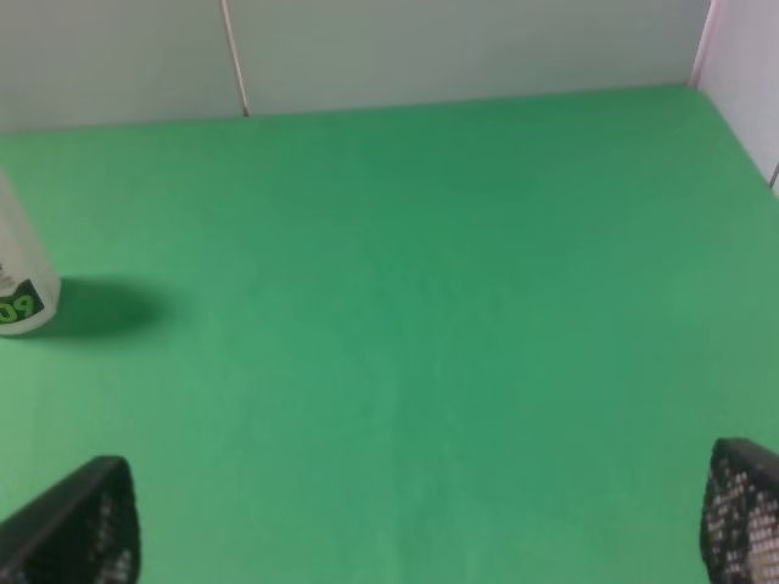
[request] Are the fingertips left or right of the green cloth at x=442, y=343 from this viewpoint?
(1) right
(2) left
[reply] 2
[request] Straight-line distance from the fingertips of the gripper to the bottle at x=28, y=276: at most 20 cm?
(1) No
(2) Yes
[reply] 1
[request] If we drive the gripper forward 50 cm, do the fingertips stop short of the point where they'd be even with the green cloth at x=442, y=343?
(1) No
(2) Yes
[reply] 1
